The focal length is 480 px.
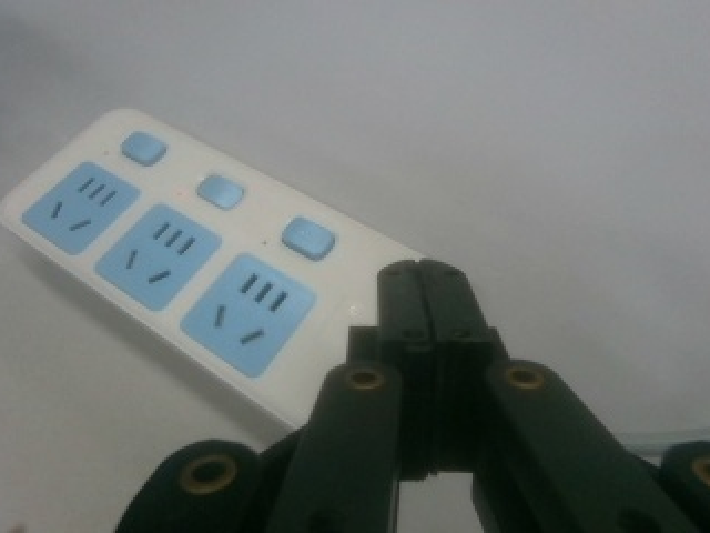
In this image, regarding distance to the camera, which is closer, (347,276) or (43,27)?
(347,276)

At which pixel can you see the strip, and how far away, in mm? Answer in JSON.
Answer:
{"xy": [171, 256], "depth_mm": 173}

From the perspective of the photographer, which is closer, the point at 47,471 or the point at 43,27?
the point at 47,471

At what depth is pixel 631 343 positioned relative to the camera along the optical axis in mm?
177

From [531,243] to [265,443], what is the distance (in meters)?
0.13

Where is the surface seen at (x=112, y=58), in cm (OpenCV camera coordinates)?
(-13.6, -11.6, 27.4)

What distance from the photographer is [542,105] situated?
0.23m

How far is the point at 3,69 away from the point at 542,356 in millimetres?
319

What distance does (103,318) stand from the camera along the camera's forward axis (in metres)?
0.20

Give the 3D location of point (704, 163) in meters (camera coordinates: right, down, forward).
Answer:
(0.160, -0.047, 0.212)

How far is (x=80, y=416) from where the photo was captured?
0.587 feet

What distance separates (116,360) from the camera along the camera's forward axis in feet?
0.62

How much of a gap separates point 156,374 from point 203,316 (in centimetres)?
4.2

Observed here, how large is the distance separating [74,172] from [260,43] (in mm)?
129

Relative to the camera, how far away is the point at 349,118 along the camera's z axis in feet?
0.79

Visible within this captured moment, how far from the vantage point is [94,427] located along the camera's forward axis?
0.18 meters

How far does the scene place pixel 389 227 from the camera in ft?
0.68

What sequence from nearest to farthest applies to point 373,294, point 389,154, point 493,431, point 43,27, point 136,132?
point 493,431, point 373,294, point 136,132, point 389,154, point 43,27
